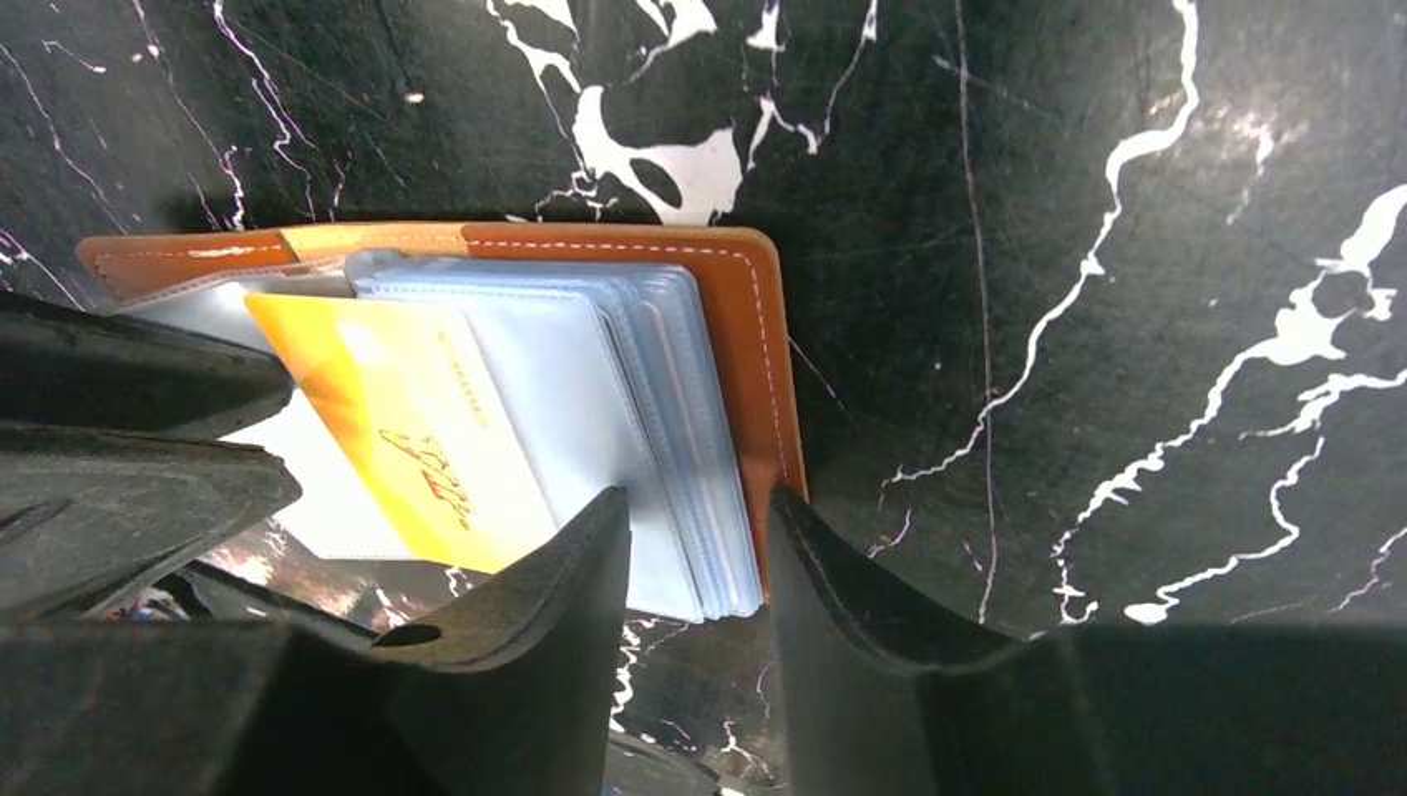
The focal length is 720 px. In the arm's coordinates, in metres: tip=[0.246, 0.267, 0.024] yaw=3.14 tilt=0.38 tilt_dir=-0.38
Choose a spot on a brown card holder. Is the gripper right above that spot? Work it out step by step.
Brown card holder: at (138, 266)
Going straight down, the gripper lands at: (695, 497)
Error right in the image: about -0.141 m
Error up in the image: about 0.025 m
Image right, in the arm's axes = (cos(yaw), sin(yaw)) = (cos(3.14), sin(3.14)) = (-1.000, 0.002)
Image up, in the arm's axes = (-sin(yaw), cos(yaw)) = (-0.002, -1.000)
Move = error right * image right + error up * image up = -0.141 * (-1.000, 0.002) + 0.025 * (-0.002, -1.000) = (0.141, -0.025) m
Goal = tip + move = (0.246, 0.267) + (0.141, -0.025) = (0.387, 0.242) m
Length of the move = sqrt(0.141^2 + (-0.025)^2) = 0.143 m
Lined up (within 0.02 m)? 0.143 >= 0.02, so no
